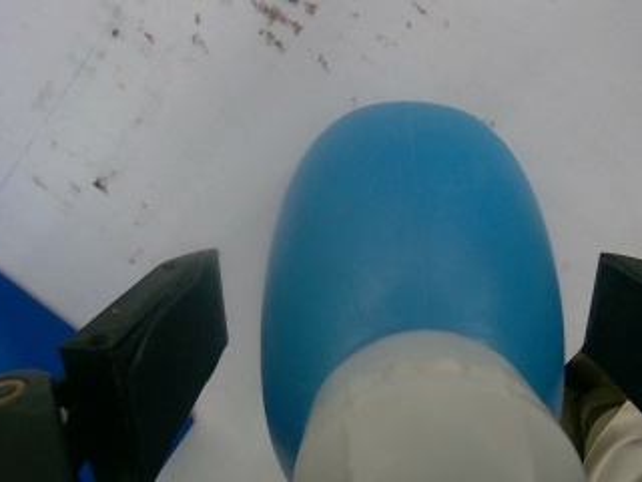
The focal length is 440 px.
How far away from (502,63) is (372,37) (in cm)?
6.6

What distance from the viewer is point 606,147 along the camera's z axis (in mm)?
210

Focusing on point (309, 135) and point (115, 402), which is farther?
point (309, 135)

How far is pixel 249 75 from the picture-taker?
222 millimetres

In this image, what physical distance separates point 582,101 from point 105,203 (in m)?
0.253

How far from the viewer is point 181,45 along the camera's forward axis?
0.223m

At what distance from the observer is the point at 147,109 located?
0.230 metres

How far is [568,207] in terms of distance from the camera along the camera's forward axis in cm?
21.7

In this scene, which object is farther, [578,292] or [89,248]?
[89,248]

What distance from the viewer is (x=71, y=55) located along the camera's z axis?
229 mm

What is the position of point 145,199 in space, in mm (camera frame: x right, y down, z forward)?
(-92, -22, 238)

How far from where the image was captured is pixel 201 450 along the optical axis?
261mm

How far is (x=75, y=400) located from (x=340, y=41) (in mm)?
197

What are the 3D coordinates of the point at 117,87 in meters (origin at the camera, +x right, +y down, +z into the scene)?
(-0.102, -0.078, 0.230)

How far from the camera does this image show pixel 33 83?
0.234 meters

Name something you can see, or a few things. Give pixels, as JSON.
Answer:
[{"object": "bottle", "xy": [412, 264]}]

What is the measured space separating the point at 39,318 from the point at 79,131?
3.95 inches
